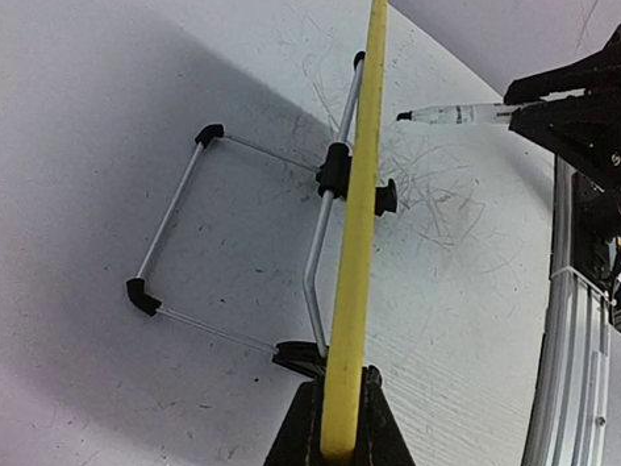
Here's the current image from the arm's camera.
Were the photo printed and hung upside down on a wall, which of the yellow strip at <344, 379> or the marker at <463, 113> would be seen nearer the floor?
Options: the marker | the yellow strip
the marker
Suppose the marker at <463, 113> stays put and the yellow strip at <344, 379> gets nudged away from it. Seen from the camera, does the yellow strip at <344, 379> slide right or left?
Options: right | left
left
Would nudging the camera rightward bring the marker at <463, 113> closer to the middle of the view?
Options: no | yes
yes
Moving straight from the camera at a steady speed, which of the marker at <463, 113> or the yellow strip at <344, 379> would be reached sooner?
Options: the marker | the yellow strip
the yellow strip
